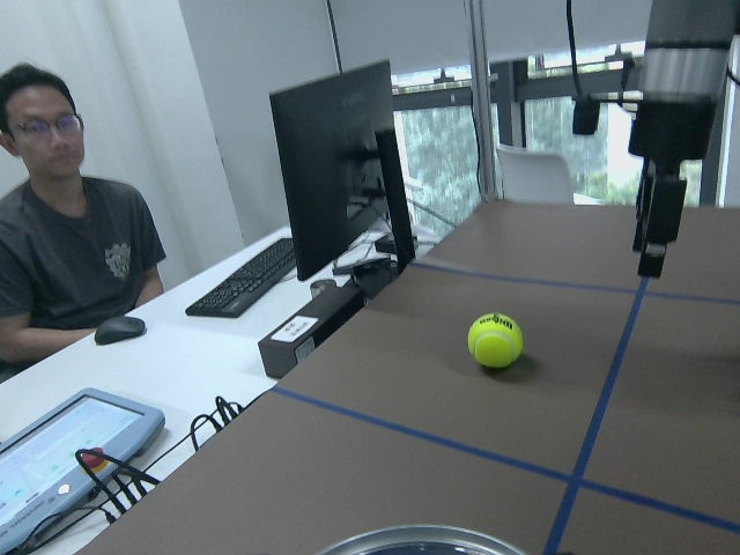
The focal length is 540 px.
Q: is the ball @ (494, 334) thinner than 3.3 cm across
Format: JSON
A: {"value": false}
